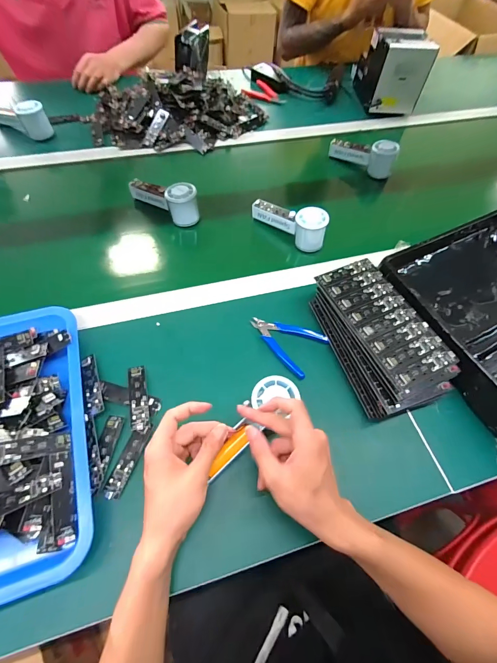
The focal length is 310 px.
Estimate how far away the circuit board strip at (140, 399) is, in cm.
41.6
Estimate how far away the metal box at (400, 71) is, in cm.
85.7
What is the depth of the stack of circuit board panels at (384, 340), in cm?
45.7
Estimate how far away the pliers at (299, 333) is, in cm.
47.9
